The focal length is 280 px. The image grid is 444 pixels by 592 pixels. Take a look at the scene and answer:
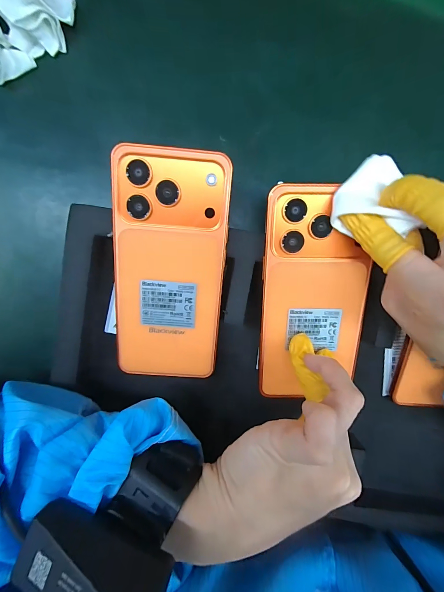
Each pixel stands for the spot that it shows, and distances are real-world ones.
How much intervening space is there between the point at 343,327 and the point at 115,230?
18.0 cm

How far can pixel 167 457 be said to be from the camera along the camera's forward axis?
16.9 cm

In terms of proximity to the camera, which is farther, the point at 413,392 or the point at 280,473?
the point at 413,392

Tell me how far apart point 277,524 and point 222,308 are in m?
0.13

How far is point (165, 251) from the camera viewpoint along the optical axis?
0.651 feet

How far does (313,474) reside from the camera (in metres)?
0.15

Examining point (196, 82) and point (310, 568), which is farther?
point (196, 82)

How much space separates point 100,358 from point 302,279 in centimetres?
17.0

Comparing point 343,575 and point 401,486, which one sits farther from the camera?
point 401,486

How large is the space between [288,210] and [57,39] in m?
0.21

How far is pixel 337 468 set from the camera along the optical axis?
0.504 feet

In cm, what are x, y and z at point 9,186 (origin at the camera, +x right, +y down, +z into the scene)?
(-17.7, -9.1, 23.6)

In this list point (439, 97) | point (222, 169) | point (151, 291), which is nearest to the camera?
point (222, 169)

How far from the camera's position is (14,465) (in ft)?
0.51

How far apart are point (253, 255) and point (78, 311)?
134 mm

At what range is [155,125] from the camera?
223 millimetres

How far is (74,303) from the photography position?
0.673ft

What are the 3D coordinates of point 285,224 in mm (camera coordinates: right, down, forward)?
(43, -48, 191)

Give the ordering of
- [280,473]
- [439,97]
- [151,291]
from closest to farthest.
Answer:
[280,473] < [151,291] < [439,97]

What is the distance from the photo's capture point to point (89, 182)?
0.718ft

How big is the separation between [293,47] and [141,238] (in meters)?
0.19

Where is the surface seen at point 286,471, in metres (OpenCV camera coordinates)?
(0.035, 0.095, 0.154)

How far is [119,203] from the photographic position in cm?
18.5
